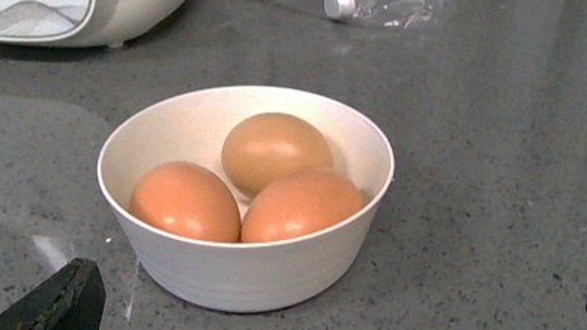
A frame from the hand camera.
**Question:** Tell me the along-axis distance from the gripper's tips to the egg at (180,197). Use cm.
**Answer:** 11.1 cm

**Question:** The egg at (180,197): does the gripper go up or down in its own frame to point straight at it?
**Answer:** down

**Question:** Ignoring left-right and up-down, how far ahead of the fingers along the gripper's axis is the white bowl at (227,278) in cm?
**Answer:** 8.1 cm

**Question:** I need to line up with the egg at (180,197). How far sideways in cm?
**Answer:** left: 4.8 cm

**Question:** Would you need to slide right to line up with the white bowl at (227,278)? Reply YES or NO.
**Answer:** NO

